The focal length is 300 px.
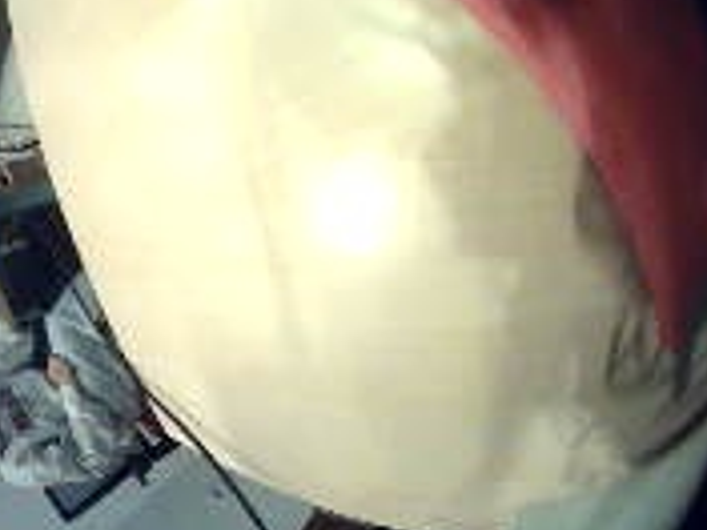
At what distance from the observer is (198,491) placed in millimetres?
1303

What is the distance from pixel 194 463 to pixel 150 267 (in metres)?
1.956

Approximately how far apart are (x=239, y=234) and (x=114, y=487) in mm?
1409

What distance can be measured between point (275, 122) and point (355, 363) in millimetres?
105

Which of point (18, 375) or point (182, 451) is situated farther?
point (182, 451)

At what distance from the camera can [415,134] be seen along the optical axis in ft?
0.300

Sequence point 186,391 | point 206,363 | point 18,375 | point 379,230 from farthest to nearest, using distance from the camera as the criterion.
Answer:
point 18,375, point 186,391, point 206,363, point 379,230

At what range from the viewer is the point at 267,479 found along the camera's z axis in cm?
22.2

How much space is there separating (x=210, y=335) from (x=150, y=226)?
77 millimetres

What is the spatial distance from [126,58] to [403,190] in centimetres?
14.9

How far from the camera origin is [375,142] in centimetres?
9.6

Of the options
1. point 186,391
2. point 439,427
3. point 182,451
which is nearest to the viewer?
point 439,427

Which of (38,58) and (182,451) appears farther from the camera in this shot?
(182,451)

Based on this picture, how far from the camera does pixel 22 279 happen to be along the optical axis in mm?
941

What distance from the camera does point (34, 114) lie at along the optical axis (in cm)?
14.4

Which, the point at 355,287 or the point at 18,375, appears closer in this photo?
the point at 355,287

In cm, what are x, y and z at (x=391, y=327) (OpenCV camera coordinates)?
(1.5, 2.4, 12.2)

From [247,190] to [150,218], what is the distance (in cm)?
7.7

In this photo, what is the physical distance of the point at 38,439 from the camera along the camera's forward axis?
0.500 metres

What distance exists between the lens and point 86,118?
12.6cm

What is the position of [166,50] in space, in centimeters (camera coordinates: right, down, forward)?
(-7.3, -9.8, 9.6)

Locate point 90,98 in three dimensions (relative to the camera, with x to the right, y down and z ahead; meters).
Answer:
(-0.151, -0.108, 0.118)

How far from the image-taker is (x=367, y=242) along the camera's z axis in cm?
11.1
